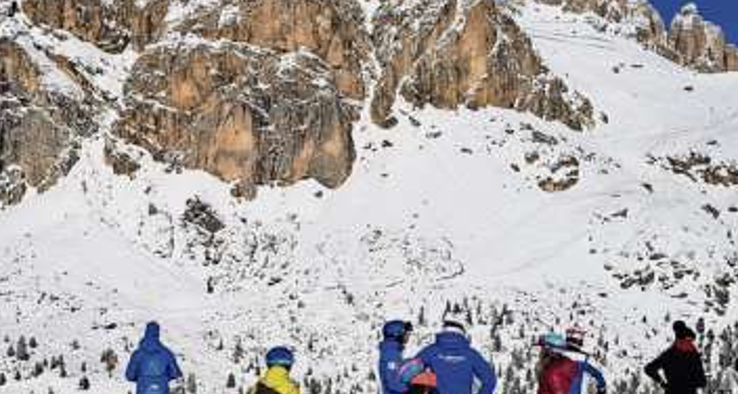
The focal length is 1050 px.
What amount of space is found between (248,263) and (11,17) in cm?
2631

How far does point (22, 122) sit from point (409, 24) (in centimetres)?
2727

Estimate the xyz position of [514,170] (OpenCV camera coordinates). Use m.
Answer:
(8.22, -1.51, 62.67)

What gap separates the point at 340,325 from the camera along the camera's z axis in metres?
43.8

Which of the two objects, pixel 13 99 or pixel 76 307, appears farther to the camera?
pixel 13 99

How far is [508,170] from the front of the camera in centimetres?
6262

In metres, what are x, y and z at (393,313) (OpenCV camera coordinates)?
(0.95, 4.92, 45.15)

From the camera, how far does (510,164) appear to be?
208 ft

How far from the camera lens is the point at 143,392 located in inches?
594

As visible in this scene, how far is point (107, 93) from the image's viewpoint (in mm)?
65165

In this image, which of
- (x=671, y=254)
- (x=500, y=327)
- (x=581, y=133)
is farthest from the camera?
(x=581, y=133)

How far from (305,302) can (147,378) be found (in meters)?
31.8

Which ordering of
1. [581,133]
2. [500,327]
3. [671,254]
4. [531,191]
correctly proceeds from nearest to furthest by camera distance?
1. [500,327]
2. [671,254]
3. [531,191]
4. [581,133]

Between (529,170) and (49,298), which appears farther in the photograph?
(529,170)

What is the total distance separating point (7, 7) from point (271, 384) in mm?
62565

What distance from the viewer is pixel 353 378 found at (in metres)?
37.8

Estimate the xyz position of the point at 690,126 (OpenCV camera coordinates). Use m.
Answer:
(21.32, -4.71, 74.96)

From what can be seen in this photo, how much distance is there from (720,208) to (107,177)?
33.8m

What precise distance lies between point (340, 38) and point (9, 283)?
99.7ft

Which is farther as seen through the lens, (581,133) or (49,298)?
(581,133)

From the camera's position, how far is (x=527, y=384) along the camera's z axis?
117ft

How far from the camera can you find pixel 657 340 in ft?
144

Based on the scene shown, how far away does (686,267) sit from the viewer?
1984 inches
